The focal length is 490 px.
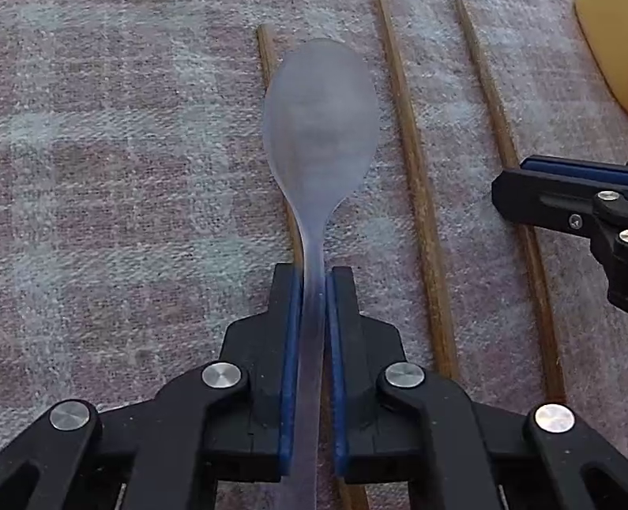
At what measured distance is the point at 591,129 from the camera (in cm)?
20.8

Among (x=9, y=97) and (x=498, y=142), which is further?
(x=498, y=142)

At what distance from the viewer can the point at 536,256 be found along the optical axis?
0.171m

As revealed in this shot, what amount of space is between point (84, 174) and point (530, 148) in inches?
6.57

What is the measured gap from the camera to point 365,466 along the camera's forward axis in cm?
7.5

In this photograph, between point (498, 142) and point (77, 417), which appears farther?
point (498, 142)

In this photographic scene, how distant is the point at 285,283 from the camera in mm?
115

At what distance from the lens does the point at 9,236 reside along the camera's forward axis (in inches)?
4.26

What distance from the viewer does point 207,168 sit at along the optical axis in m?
0.132

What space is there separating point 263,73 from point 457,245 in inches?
3.36

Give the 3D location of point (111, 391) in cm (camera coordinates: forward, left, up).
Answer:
(11.2, 4.9, -3.6)

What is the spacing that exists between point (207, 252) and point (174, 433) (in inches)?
2.56

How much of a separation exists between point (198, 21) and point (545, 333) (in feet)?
0.536

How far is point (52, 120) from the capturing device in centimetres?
11.7

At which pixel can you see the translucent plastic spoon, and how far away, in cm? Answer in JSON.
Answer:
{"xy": [321, 125], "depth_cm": 13.8}

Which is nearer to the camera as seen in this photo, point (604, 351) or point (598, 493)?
point (598, 493)

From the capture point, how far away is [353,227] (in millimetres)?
146

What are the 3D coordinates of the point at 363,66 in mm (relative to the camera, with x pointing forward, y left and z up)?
(151, -17, 61)
